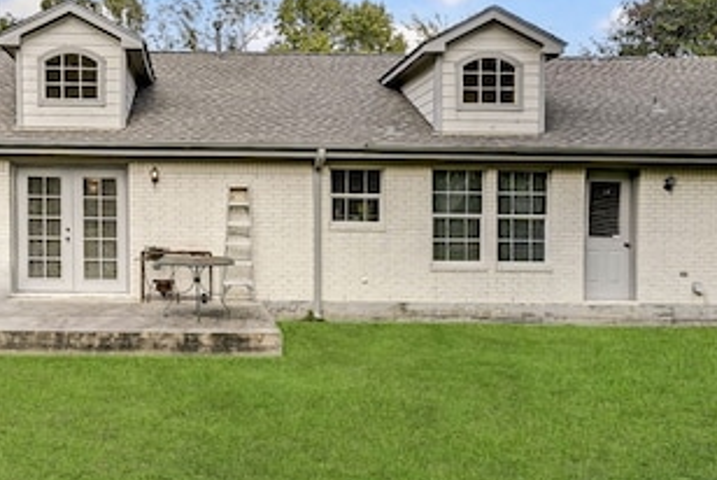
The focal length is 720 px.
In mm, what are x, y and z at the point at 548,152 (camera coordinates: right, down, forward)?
(2810, -1336, 10804)

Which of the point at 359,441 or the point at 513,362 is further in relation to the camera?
the point at 513,362

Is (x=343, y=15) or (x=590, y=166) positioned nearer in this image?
(x=590, y=166)

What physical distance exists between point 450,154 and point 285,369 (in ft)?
14.4

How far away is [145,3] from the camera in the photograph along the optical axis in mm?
31897

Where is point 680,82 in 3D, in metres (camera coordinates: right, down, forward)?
(6.13, -3.04, 13.79)

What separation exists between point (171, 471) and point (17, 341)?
4.32 m

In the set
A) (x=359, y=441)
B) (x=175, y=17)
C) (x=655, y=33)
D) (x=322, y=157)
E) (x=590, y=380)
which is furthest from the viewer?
(x=175, y=17)

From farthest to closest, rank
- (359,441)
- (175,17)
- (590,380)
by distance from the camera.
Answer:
(175,17) → (590,380) → (359,441)

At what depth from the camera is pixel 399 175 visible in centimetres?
1101

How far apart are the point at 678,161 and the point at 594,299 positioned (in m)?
2.44

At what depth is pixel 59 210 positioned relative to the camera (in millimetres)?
10942

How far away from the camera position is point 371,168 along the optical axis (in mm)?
11016

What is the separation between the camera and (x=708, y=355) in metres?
9.35

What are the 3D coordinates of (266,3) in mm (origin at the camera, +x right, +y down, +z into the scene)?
(-4398, -11277, 33142)

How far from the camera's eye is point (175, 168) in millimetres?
10797

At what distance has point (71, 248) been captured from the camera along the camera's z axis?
11.0m

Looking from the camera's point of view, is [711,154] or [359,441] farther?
[711,154]

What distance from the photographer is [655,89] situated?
1346 cm

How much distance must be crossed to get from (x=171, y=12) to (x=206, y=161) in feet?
79.2

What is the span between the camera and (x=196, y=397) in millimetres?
6954

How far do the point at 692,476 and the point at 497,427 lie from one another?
149cm

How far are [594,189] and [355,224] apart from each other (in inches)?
150
